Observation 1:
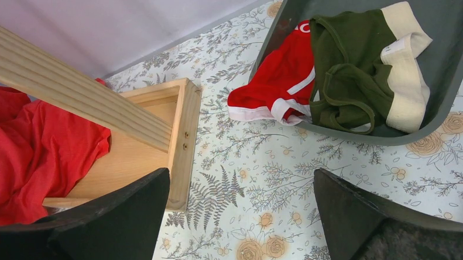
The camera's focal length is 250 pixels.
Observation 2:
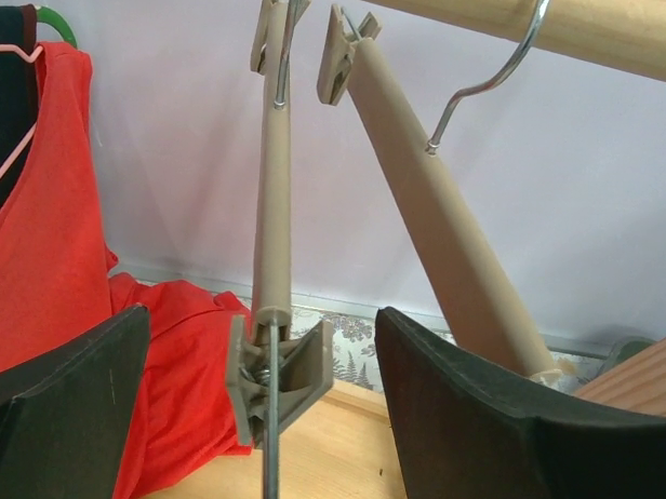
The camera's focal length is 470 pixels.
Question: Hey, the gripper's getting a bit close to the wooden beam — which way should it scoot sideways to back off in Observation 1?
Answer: right

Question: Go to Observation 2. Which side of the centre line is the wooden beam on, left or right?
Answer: right

